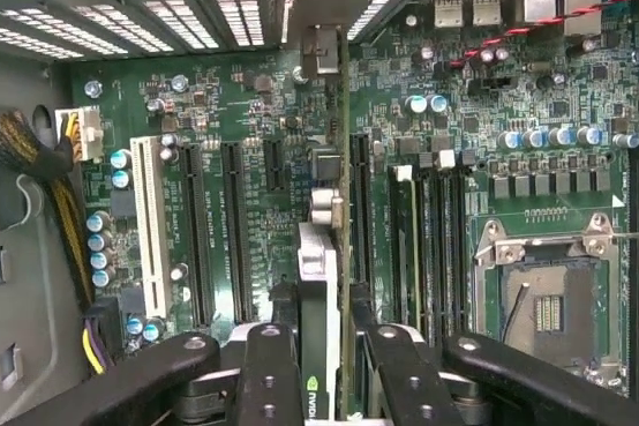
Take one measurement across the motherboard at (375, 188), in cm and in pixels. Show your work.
Physical size: about 28.0 cm
Edges: (83, 176), (630, 200)
Size in the image = sqrt((630 - 83)^2 + (200 - 176)^2) = 548 px
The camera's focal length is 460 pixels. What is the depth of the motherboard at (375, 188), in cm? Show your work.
Depth = focal length * physical size / size in the image = 460 * 28.0 / 548 = 23.5 cm
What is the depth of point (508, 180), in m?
0.22
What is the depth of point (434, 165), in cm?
21.6
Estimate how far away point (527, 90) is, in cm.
22.7
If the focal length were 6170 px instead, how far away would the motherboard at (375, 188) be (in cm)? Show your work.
Depth = focal length * physical size / size in the image = 6170 * 28.0 / 548 = 315.3 cm
